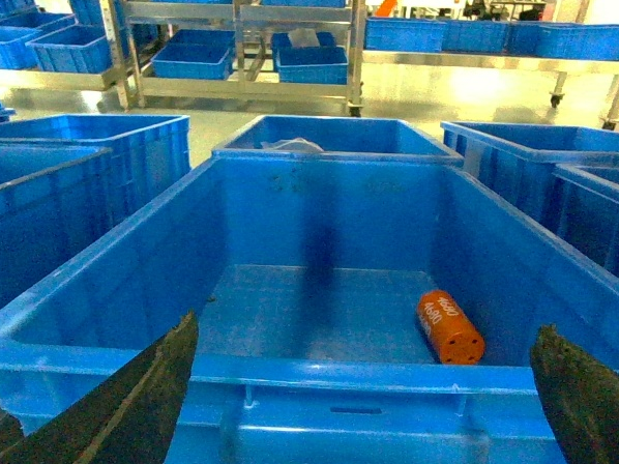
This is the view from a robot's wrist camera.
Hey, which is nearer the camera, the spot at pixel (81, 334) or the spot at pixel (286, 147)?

The spot at pixel (81, 334)

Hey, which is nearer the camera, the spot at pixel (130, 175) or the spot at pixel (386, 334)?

The spot at pixel (386, 334)

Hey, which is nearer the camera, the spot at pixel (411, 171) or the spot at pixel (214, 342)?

The spot at pixel (214, 342)

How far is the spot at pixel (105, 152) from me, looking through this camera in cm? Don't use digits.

Fifty-seven centimetres

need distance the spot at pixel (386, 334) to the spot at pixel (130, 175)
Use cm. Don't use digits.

Fifty-one centimetres

